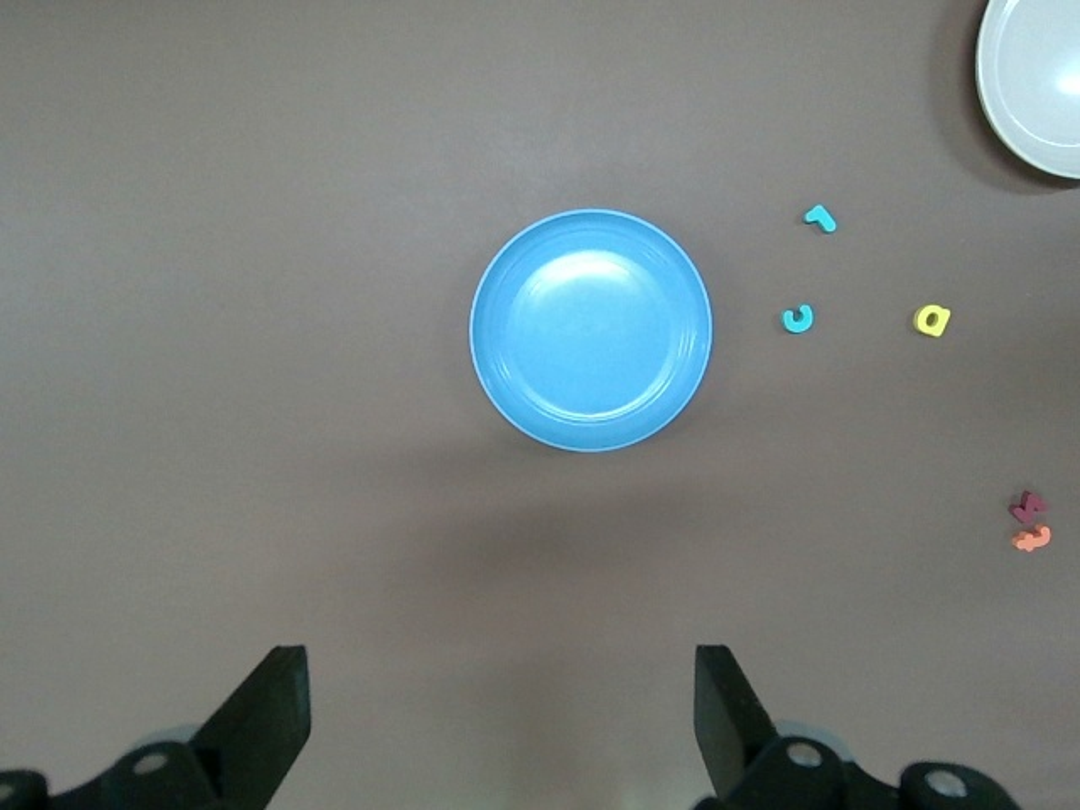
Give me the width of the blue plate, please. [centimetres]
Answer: Probably around 19.5 centimeters.
